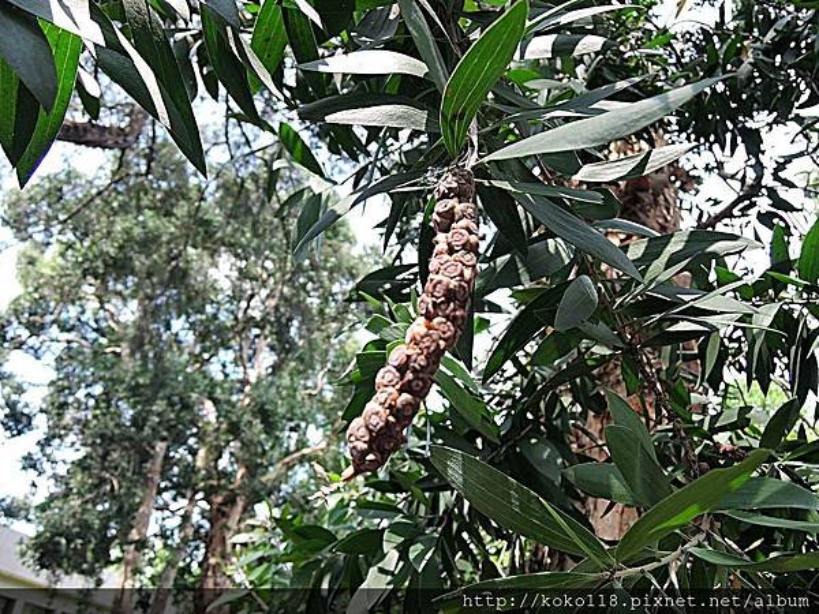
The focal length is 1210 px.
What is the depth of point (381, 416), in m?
0.405
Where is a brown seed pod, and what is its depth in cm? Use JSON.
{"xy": [423, 332], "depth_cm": 42.2}
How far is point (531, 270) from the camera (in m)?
0.633
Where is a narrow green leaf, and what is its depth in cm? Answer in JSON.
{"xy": [604, 124], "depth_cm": 47.5}
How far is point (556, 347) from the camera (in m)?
0.650
